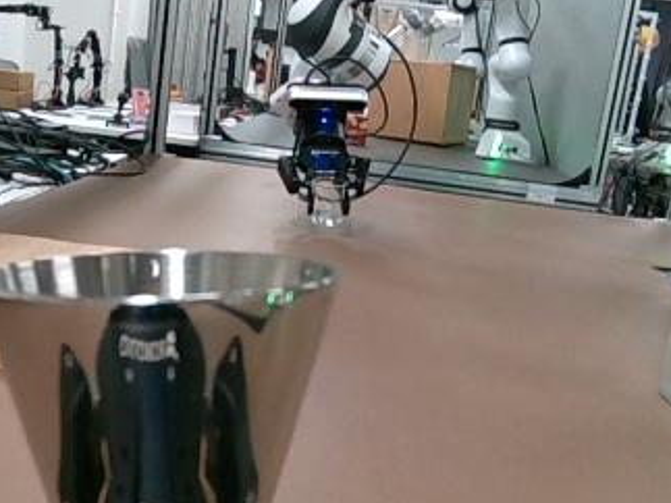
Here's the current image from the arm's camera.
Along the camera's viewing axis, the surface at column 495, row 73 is one hundred twenty-three inches out.
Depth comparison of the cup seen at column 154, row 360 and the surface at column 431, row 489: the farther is the surface at column 431, row 489.
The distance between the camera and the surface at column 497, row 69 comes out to one hundred twenty-two inches.
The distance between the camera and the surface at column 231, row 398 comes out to four inches.
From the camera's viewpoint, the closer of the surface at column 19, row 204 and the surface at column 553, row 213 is the surface at column 19, row 204.
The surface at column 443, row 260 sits forty-three inches from the camera.
